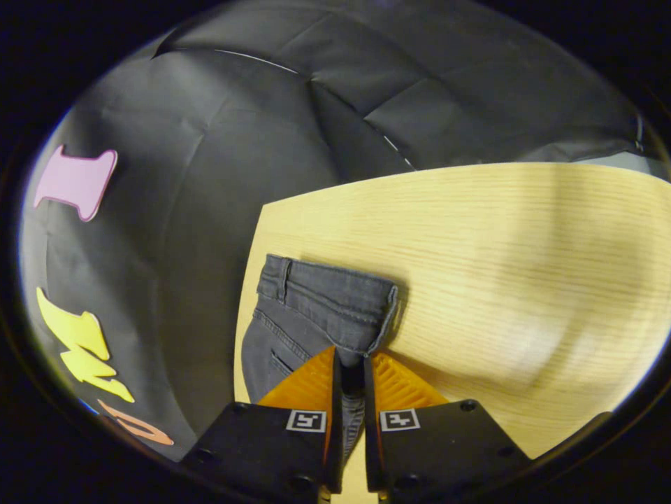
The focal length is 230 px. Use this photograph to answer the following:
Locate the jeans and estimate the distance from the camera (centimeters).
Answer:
[314,316], 16.1 centimeters

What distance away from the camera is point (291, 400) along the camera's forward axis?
78mm

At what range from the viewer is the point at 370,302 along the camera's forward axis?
133 mm

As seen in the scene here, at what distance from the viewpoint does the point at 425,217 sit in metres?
0.13

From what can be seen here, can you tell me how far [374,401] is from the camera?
7.5 cm

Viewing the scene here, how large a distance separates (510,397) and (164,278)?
52.7 centimetres

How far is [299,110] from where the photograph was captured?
0.41 m

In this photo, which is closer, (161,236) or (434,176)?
(434,176)

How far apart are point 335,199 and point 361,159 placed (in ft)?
1.39

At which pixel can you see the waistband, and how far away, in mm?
[328, 281], 161 mm

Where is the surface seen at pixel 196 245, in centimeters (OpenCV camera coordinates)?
(-29.1, -1.7, 40.2)

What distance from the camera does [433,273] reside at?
117mm

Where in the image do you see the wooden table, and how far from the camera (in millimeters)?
(516, 265), 79 millimeters

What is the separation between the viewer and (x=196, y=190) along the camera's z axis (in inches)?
15.12

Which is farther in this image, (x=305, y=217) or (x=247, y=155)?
(x=247, y=155)

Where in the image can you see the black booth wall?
(196,211)

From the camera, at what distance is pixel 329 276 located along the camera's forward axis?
161 millimetres

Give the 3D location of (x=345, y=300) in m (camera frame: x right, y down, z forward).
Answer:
(0.007, 0.037, 0.146)

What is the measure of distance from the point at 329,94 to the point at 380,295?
599 mm

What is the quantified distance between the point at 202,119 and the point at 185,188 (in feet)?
0.58
